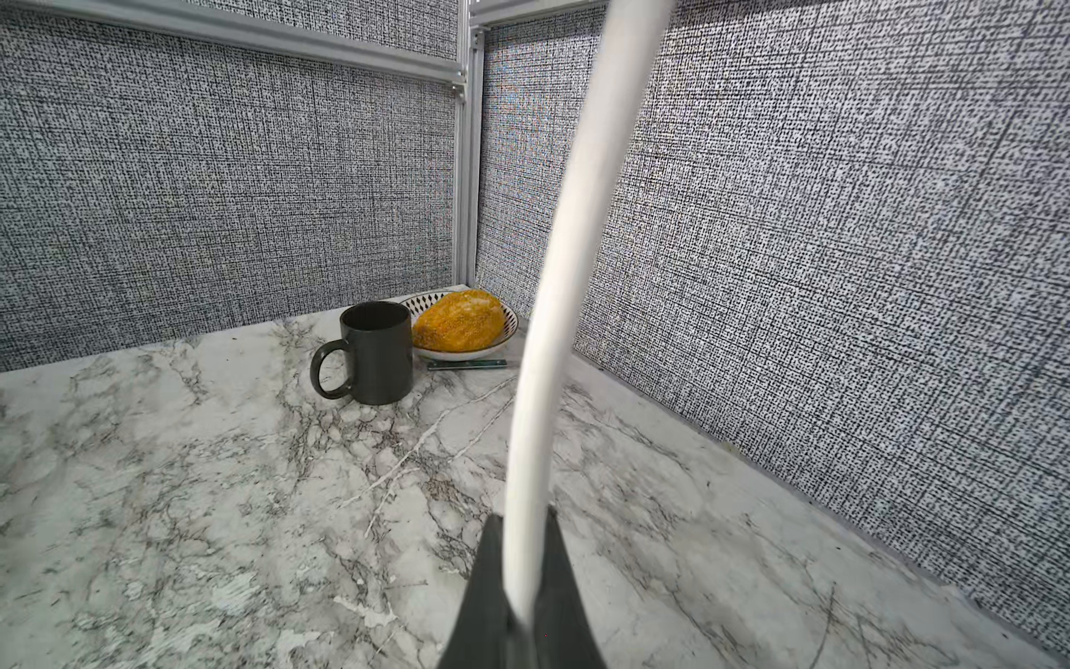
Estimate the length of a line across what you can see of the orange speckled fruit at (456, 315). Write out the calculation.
Actual size: about 8.8 cm
Edge pixels: (453, 293), (462, 351)
Size in the image = sqrt((462 - 453)^2 + (351 - 293)^2) = 59 px
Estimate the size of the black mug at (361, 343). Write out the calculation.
Actual size: about 11.5 cm
Edge pixels: (361, 304), (361, 402)
Size in the image = 402 - 304 = 98 px
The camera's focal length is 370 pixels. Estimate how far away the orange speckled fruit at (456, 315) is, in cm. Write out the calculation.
Distance from the camera = focal length * actual size / size in the image = 370 * 8.8 / 59 = 55.2 cm
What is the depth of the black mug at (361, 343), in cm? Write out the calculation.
Distance from the camera = focal length * actual size / size in the image = 370 * 11.5 / 98 = 43.4 cm
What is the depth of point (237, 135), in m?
0.558
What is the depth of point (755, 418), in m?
0.466
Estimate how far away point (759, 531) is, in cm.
35.7
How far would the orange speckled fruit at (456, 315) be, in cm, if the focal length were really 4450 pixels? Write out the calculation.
Distance from the camera = focal length * actual size / size in the image = 4450 * 8.8 / 59 = 663.7 cm
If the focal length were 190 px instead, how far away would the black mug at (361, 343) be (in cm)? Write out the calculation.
Distance from the camera = focal length * actual size / size in the image = 190 * 11.5 / 98 = 22.3 cm
